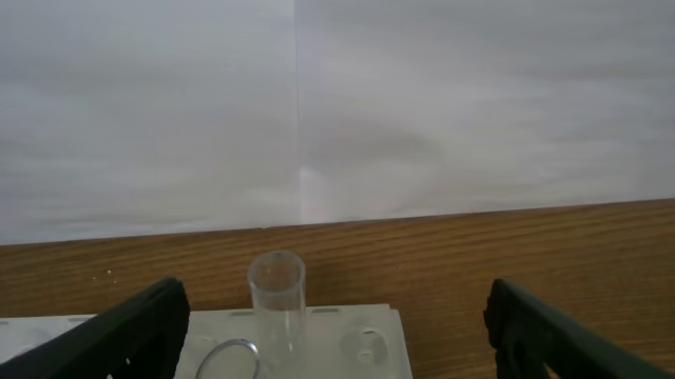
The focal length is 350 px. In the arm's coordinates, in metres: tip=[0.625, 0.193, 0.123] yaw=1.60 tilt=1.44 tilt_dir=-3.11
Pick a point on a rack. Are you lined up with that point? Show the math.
Rack: at (348, 342)
Spot straight below the gripper: (335, 373)
Gap right in the picture ≈ 0.005 m
Gap up in the picture ≈ 0.012 m
Picture right, in the arm's axes = (cos(yaw), sin(yaw)) = (cos(1.60), sin(1.60)) = (-0.029, 1.000)
Picture up, in the arm's axes = (-sin(yaw), cos(yaw)) = (-1.000, -0.029)
Move = gap right × picture right + gap up × picture up = 0.005 × (-0.029, 1.000) + 0.012 × (-1.000, -0.029) = (-0.012, 0.005) m
Target = tip + move = (0.625, 0.193) + (-0.012, 0.005) = (0.613, 0.198) m
Length of the move = √((-0.012)² + 0.005²) = 0.013 m
Lined up (within 0.02 m)? 0.013 < 0.02, so yes
